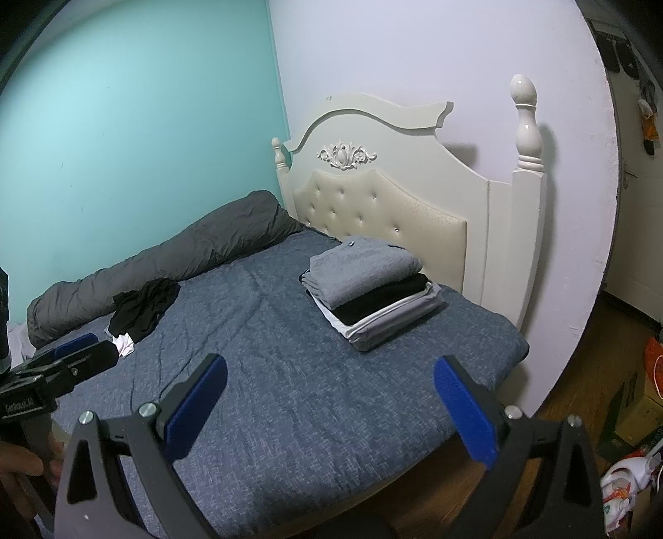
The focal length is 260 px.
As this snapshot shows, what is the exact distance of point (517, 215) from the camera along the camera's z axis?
423 millimetres

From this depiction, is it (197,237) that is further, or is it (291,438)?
(197,237)

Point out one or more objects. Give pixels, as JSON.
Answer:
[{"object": "wooden floor", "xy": [580, 382]}]

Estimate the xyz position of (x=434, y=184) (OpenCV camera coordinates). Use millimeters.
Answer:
(267, -268, 603)

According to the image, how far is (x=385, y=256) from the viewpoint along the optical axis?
542mm

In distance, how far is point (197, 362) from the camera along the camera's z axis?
0.637 metres

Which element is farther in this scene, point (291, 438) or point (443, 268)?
point (443, 268)

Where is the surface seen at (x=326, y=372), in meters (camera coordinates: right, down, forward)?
(-0.013, 0.190, 0.540)

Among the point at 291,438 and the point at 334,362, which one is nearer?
the point at 291,438

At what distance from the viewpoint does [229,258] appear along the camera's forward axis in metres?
1.203

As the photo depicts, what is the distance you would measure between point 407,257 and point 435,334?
0.188 metres

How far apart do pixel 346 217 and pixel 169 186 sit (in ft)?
3.392

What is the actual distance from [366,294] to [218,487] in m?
0.487

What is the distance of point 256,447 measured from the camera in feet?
1.288

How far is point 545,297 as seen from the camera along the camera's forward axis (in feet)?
1.632

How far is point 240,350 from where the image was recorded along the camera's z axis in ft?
2.194

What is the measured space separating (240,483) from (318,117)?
1.161 meters

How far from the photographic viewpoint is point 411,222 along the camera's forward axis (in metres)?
0.718
